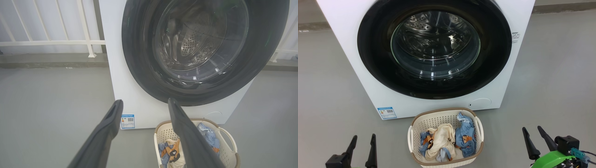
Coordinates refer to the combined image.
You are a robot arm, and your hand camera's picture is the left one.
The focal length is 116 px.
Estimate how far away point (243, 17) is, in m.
0.310
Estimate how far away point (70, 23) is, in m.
0.724
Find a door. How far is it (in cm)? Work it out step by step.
Pixel: (139, 70)
Endpoints: (123, 53), (272, 53)
Apparent size = 272 - 123 = 149 px
Actual size ~ 41.3 cm
Distance = focal length * actual size / apparent size = 116 * 41.3 / 149 = 32.2 cm
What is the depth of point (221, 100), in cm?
43.8
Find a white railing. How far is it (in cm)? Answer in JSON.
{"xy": [86, 42], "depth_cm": 79.5}
